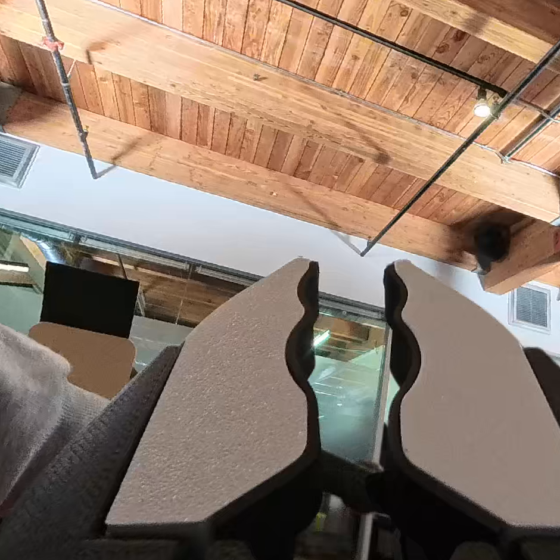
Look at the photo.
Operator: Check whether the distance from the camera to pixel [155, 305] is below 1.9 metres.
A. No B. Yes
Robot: A
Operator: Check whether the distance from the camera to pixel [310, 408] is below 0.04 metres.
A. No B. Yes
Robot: A
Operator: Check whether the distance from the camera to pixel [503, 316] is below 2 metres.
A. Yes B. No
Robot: B
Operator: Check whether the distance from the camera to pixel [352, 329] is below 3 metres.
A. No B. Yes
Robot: A
